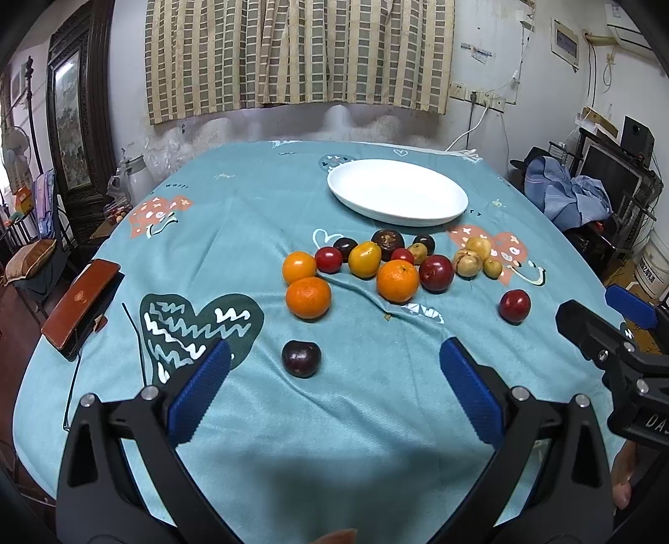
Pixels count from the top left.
Query: The spot at (218,416) is less than 7 cm from camera, true? True or false?
Result: false
Query: At what distance from the camera does the spot at (390,305) appear? Reply in plain English.
Result: Close to 26.4 cm.
Query: How far is the spot at (543,256) beyond the spot at (353,382) as seen from the camera? Reply in plain English.
Result: By about 13.2 cm.
Query: Tell me the distance from the camera to the spot at (329,353). Reply in plain English.
Result: 22.1 cm.
